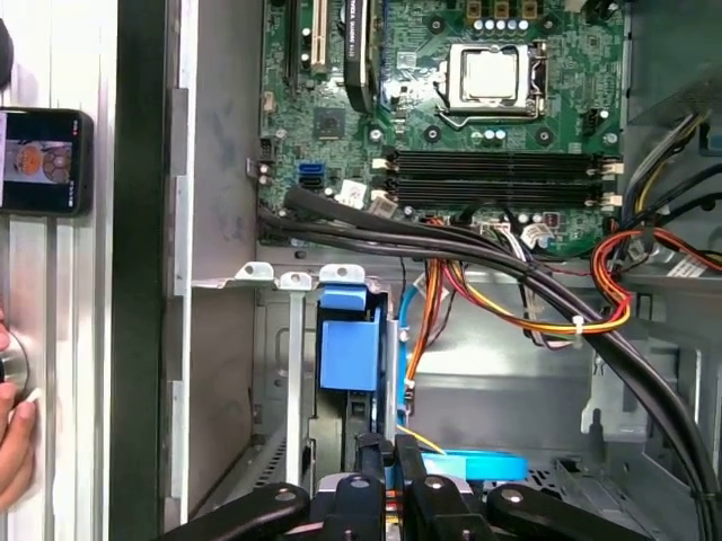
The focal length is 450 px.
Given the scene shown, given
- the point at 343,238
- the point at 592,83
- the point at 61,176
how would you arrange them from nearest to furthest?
the point at 343,238 → the point at 592,83 → the point at 61,176

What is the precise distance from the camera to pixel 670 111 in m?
0.278

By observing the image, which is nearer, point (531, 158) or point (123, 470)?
point (123, 470)

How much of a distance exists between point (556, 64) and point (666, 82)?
0.067m

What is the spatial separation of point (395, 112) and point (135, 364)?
232mm

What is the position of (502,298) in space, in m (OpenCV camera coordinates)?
(0.102, 0.016, 0.322)

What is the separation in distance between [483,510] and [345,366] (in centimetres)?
7.7

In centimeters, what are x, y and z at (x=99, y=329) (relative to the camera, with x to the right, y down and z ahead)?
(-20.5, 4.2, 34.7)

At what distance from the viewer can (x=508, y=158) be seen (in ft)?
0.976

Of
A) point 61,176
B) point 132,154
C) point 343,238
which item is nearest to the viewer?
point 132,154

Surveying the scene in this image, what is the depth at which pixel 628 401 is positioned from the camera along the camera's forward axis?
0.258 m

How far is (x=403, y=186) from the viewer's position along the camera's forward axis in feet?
0.993

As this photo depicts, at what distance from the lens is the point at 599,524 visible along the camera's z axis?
0.308 feet

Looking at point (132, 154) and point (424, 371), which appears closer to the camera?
point (132, 154)

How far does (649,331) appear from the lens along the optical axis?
0.259 meters

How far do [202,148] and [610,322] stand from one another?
22.4 cm

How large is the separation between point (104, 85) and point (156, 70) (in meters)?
0.234

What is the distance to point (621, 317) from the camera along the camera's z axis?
0.744 feet

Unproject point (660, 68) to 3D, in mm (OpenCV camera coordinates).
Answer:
(184, -128, 271)

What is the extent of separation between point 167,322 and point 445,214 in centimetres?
19.8

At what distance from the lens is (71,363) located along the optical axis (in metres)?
0.349

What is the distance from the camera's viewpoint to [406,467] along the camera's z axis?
12.5 centimetres
